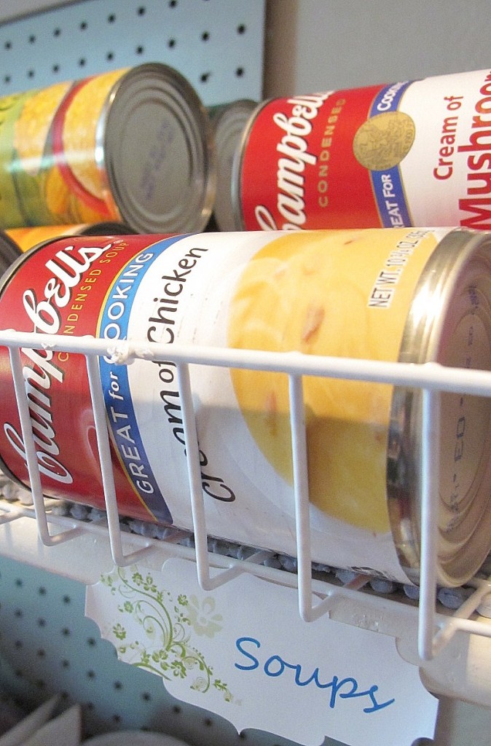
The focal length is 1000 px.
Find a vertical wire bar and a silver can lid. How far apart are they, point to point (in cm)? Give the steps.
Vertical wire bar: at (429, 523), depth ≈ 21.3 cm
Silver can lid: at (157, 152), depth ≈ 37.7 cm
Gap across the image ≈ 13.5 cm
Depth gap = 37.7 - 21.3 = 16.4 cm
Total distance = sqrt(gap across the image^2 + depth gap^2) = sqrt(13.5^2 + 16.4^2) = 21.2 cm
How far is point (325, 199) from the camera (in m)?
0.313
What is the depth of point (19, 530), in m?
0.305
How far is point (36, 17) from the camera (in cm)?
47.7
